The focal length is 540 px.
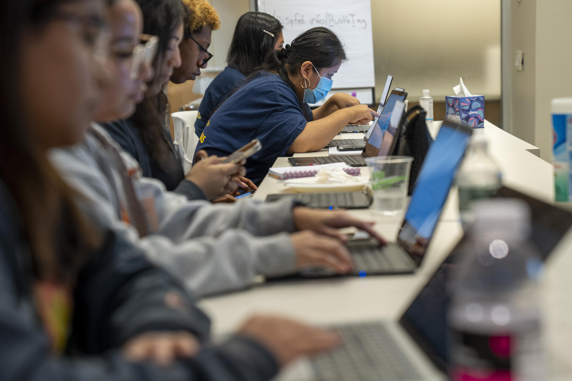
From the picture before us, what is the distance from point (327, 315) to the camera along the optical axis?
0.75 meters

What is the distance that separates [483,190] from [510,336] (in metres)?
0.59

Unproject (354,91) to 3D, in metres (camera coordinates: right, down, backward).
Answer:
(0.57, -0.82, -4.45)

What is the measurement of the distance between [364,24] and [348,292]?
3.88m

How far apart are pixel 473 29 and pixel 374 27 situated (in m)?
0.79

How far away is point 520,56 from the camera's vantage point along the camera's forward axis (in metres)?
3.88

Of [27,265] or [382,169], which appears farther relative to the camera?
[382,169]

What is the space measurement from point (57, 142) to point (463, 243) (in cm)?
54

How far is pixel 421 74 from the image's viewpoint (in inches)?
173

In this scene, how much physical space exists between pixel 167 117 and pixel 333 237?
140cm

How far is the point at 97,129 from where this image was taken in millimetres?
1045

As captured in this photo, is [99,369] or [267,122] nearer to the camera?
[99,369]

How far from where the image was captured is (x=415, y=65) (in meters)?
4.40

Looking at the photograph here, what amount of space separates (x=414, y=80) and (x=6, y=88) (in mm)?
4215

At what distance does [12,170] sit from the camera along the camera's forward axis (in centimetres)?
51

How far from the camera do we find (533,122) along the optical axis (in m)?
3.66

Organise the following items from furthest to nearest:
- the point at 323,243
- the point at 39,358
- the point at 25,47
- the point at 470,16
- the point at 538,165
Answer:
the point at 470,16 → the point at 538,165 → the point at 323,243 → the point at 25,47 → the point at 39,358

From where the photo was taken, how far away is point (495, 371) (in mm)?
398

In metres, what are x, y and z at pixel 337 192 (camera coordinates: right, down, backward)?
(0.15, 0.01, -1.55)

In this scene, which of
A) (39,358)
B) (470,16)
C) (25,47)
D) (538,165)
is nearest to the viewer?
(39,358)

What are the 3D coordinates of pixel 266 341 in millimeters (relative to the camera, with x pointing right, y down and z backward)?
(-19, 146, -523)

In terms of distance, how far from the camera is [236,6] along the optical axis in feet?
14.3

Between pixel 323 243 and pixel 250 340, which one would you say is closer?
pixel 250 340
